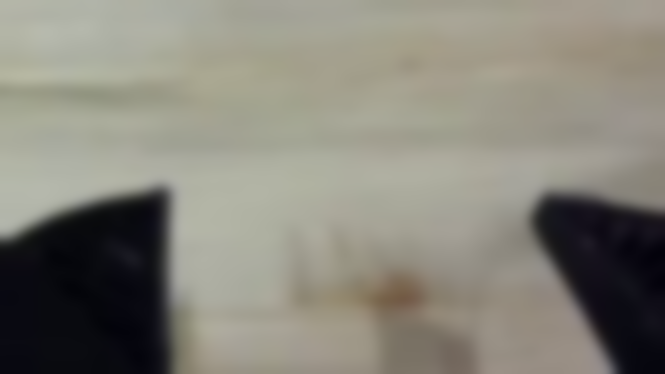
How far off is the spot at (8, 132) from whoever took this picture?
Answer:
46.2 centimetres
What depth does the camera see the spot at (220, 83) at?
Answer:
49.2 centimetres
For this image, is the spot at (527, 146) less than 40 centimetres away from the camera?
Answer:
no
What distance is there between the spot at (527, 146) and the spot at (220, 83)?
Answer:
18.5 centimetres
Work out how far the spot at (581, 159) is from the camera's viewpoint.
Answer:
51.0 centimetres
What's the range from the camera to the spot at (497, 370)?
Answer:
46.5 centimetres
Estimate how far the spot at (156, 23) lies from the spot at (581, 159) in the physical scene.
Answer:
26.6 centimetres
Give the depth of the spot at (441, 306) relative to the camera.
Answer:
47.1 centimetres
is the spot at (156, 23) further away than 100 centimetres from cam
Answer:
no
